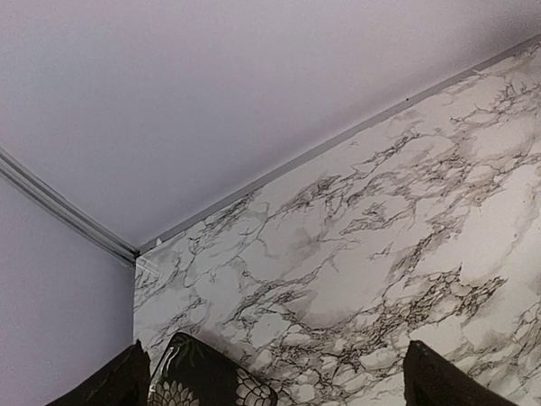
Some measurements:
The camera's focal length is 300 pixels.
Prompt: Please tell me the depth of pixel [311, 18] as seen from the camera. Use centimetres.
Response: 37.6 centimeters

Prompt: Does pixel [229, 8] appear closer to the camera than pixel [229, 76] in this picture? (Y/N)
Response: Y

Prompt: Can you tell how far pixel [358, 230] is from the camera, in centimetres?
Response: 38.5 centimeters

